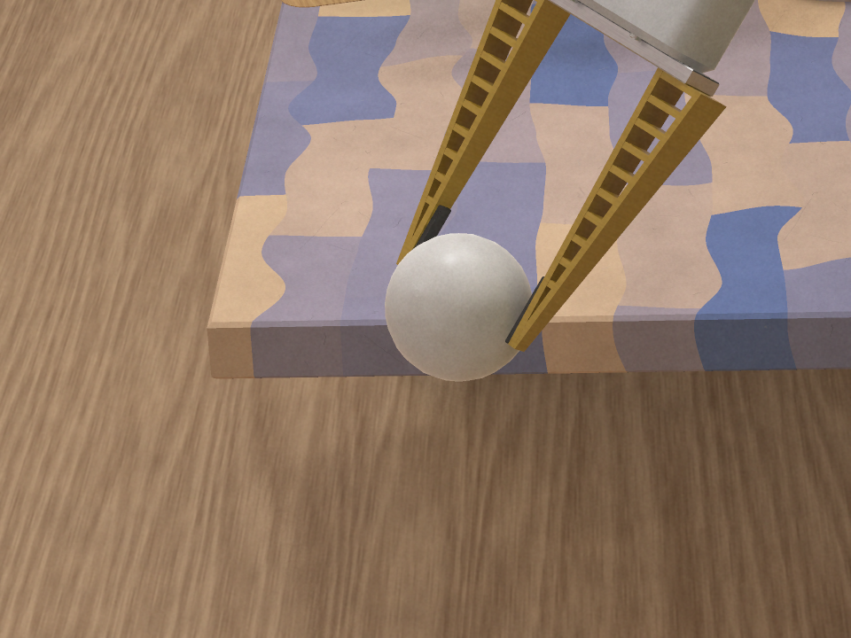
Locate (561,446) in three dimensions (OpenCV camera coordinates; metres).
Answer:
(0.116, 0.109, 2.523)

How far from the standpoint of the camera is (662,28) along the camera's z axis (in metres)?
1.080

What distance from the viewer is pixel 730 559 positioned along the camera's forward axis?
2.358 m

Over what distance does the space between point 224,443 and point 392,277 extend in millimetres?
1442

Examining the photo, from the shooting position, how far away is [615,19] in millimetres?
1095

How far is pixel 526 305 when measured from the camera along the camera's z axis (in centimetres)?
110.8

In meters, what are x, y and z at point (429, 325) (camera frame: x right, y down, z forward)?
(0.001, 0.002, 1.105)

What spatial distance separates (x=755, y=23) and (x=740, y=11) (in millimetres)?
524

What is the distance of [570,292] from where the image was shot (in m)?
1.106

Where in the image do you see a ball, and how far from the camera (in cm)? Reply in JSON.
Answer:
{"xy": [456, 306], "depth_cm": 110.1}

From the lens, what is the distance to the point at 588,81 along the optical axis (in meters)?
1.550

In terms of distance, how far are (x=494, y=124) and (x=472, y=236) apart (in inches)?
1.84

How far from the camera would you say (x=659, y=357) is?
133.1 cm

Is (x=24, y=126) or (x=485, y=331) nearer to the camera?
(x=485, y=331)

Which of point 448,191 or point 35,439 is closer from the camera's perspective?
point 448,191

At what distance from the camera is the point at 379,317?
4.371 feet

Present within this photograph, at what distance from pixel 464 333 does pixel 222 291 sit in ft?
0.918
